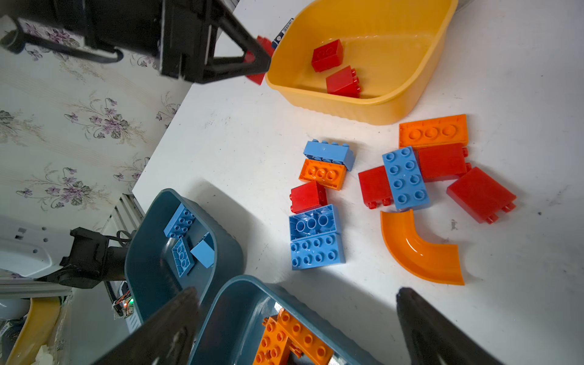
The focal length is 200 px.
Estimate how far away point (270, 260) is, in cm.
29.7
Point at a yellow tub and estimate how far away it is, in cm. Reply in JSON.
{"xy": [390, 33], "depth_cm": 30.7}
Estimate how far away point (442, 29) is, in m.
0.20
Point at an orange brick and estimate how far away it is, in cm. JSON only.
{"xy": [441, 131], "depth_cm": 22.4}
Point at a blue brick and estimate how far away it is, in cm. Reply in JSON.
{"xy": [404, 176], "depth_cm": 22.1}
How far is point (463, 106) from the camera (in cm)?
23.2
